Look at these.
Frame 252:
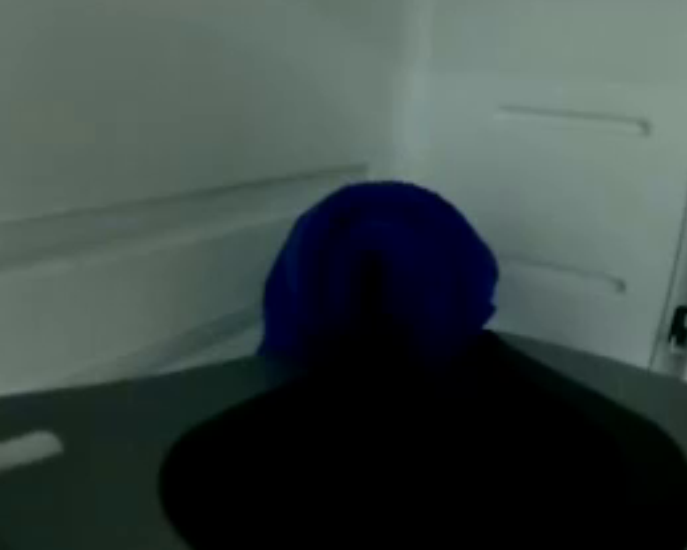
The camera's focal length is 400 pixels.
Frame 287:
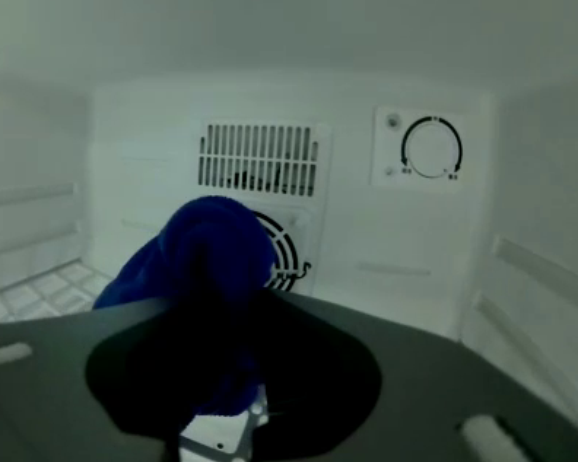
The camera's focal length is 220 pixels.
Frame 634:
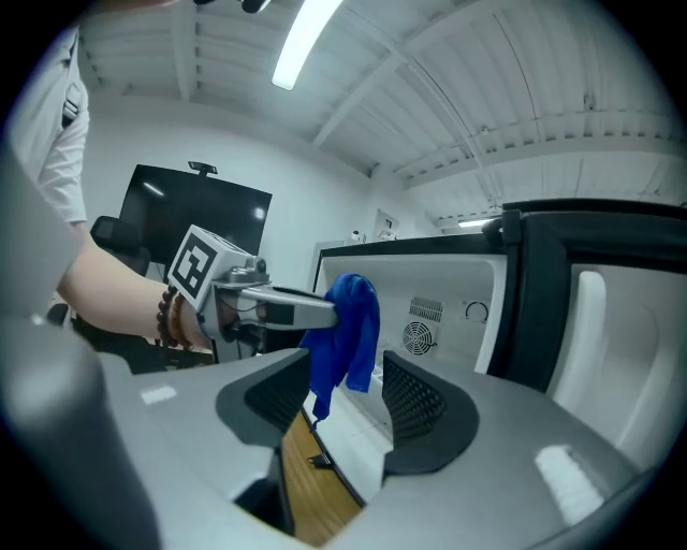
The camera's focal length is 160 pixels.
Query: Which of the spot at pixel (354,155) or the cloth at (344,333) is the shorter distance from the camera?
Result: The cloth at (344,333) sits closer.
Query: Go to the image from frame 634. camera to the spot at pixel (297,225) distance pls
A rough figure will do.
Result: Around 68 inches.
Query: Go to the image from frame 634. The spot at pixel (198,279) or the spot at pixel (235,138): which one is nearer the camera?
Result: The spot at pixel (198,279) is closer.
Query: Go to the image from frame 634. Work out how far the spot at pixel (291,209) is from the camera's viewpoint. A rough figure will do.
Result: Approximately 67 inches.
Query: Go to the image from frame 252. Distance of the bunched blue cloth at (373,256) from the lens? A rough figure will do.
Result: Around 4 inches.
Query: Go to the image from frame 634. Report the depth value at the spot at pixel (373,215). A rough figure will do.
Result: That's 83 inches.
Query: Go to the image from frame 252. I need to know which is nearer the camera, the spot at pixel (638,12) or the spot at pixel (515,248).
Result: The nearer one is the spot at pixel (638,12).
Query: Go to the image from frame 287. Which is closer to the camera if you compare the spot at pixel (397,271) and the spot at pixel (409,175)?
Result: The spot at pixel (409,175), I think.
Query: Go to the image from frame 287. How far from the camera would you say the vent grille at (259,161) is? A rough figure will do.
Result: Around 6 inches.
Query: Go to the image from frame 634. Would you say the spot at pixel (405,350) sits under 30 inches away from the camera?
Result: Yes.
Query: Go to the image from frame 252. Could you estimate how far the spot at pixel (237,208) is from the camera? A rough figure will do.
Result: About 5 inches.
